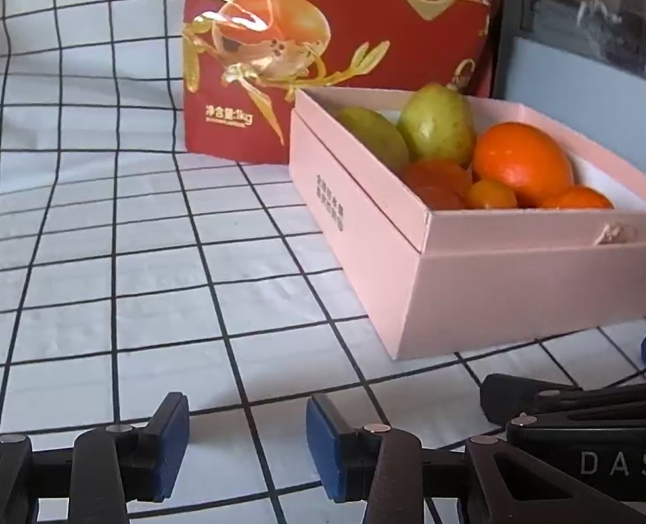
depth from camera for the point at 300,25
Use metres. No need to be exact.
0.32
distance camera the point at 478,141
Use metres. No need to be exact.
0.31
the depth at the point at 619,0 (metres)? No need to be exact.
0.32
What's the distance from my viewpoint to the point at 563,306 (metres)? No need to be exact.
0.21
